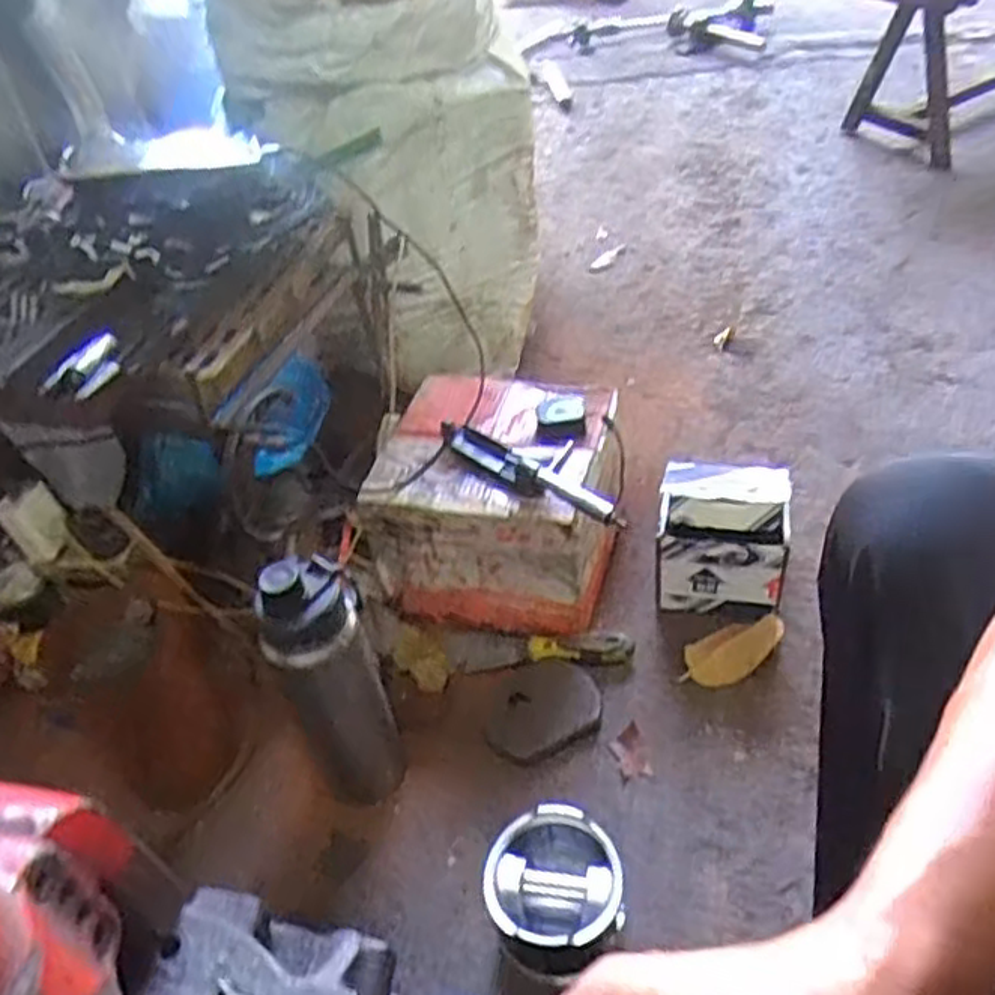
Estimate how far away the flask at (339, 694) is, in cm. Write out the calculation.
Endpoints: (290, 555), (364, 803)
True span ~ 21.5 cm
Apparent span = sqrt((364 - 290)**2 + (803 - 555)**2) = 259 px
Focal length ~ 910 px
Distance from the camera = focal length * true span / apparent span = 910 * 21.5 / 259 = 75.5 cm
